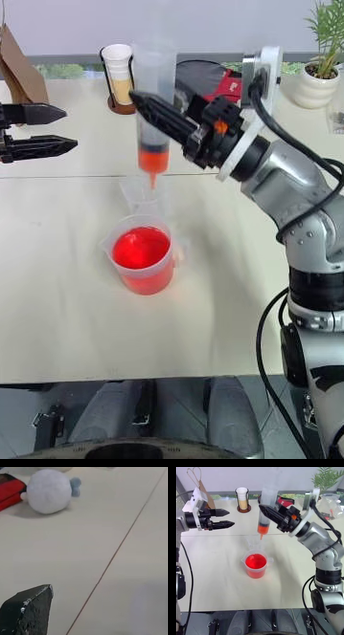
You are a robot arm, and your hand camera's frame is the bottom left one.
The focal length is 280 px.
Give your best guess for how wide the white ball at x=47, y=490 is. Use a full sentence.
In reality, the white ball at x=47, y=490 is 3.1 inches wide.

